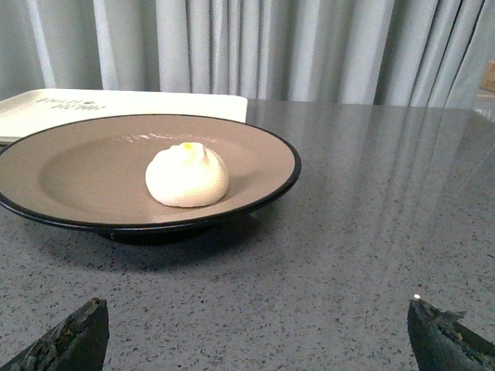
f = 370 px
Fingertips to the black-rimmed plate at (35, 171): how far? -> roughly 22.6 centimeters
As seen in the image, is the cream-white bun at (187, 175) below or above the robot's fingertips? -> above
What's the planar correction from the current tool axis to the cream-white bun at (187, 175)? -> 3.0 centimeters to the left / 2.4 centimeters down
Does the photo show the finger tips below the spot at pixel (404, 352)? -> no
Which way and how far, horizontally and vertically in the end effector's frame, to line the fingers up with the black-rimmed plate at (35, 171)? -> 14.2 centimeters to the left / 2.8 centimeters down
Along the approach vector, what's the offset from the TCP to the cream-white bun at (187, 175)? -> roughly 15.4 centimeters
